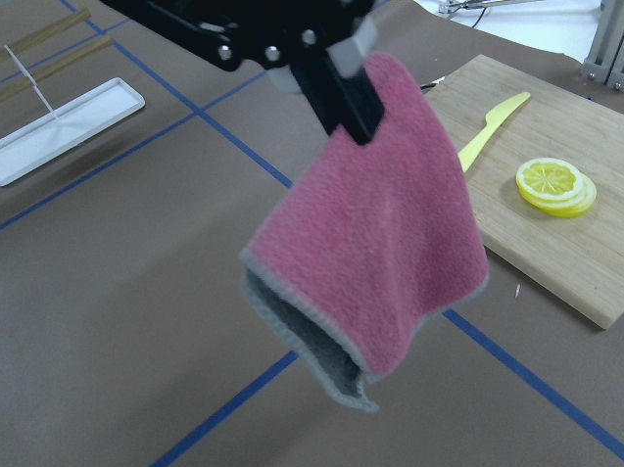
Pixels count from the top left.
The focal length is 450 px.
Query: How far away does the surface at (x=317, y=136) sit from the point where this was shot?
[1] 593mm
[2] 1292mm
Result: 1
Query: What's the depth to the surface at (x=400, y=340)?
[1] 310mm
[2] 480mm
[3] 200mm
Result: 3
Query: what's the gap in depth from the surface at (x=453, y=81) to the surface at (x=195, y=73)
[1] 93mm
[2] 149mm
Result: 2
